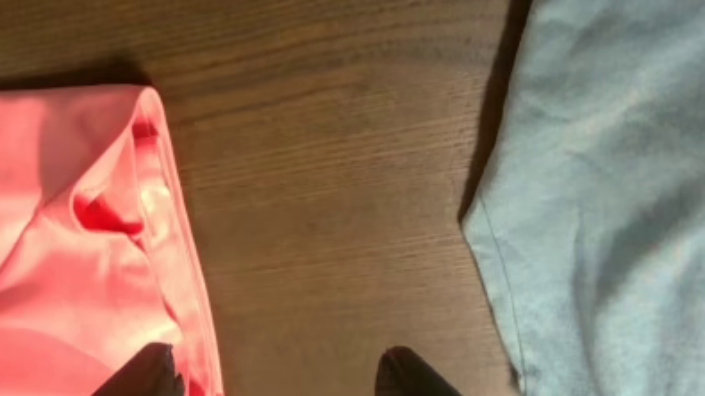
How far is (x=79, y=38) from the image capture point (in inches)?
7.64

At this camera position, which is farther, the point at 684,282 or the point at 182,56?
the point at 684,282

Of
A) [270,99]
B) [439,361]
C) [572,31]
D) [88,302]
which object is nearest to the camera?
[572,31]

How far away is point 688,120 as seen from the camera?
192mm

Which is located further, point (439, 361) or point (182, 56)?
point (439, 361)

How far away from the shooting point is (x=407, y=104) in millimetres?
211

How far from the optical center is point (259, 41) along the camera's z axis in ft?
0.65

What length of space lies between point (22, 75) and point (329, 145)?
0.12m

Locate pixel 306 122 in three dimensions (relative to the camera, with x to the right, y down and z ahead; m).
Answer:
(-0.018, -0.028, 0.214)

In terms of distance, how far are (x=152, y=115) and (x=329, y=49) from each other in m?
0.07

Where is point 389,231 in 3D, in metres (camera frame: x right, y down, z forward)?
(0.014, 0.013, 0.241)

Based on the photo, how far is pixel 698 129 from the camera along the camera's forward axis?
0.19 m

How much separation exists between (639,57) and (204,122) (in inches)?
5.73

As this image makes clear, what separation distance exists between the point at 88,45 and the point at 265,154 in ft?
0.25

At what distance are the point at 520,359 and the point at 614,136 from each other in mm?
116

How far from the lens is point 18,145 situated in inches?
7.87

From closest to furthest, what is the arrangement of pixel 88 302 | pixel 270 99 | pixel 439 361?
1. pixel 270 99
2. pixel 88 302
3. pixel 439 361

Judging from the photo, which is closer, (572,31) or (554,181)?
(572,31)

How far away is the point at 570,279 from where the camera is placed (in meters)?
0.25

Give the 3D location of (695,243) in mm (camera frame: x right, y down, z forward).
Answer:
(115, 15, 214)

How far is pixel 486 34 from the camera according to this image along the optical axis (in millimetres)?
199

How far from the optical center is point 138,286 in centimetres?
22.9

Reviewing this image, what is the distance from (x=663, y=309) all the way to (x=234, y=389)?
0.19m
